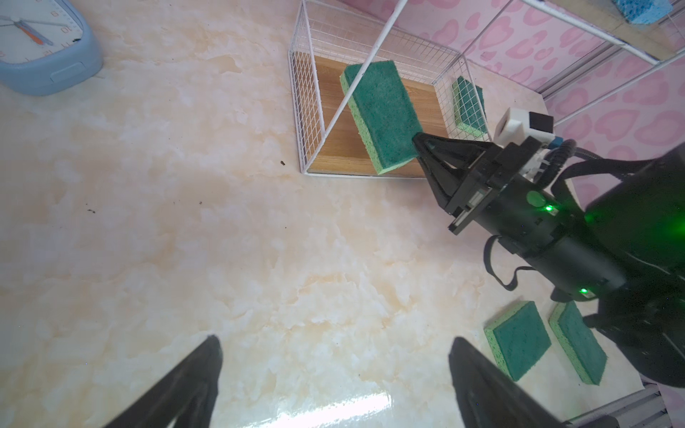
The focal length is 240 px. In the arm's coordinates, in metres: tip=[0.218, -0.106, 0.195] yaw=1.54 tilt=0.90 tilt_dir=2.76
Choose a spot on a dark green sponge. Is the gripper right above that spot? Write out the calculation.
Dark green sponge: at (381, 115)
Where the gripper would land: (265, 323)
Gap right in the image ≈ 0.101 m
Gap up in the image ≈ 0.219 m
Image right, in the arm's axes = (cos(yaw), sin(yaw)) = (cos(1.54), sin(1.54)) = (0.031, 1.000)
Image up, in the arm's axes = (-sin(yaw), cos(yaw)) = (-1.000, 0.031)
Move = gap right × image right + gap up × image up = 0.101 × (0.031, 1.000) + 0.219 × (-1.000, 0.031) = (-0.216, 0.108) m
Target = tip + move = (0.218, -0.106) + (-0.216, 0.108) = (0.002, 0.002) m
Length of the move = √((-0.216)² + 0.108²) = 0.241 m
Lined up (within 0.02 m)? 0.241 ≥ 0.02, so no
